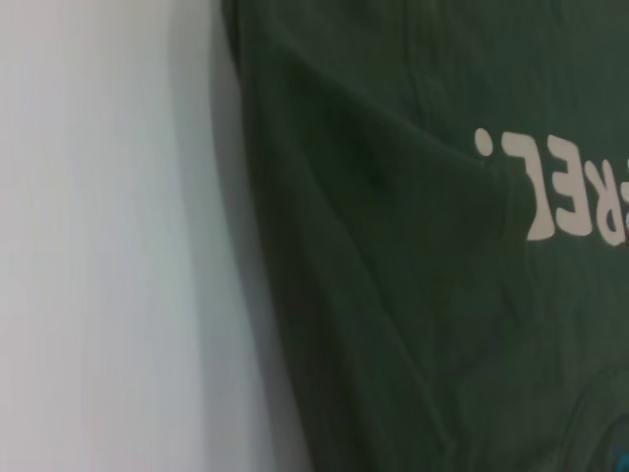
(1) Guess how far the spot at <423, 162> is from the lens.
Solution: Roughly 0.220 m
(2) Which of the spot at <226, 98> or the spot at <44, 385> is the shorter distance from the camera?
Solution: The spot at <44, 385>
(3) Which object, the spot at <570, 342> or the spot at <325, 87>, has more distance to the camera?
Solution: The spot at <570, 342>
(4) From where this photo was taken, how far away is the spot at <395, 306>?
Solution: Roughly 0.215 m
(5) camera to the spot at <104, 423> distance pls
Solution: Roughly 0.153 m
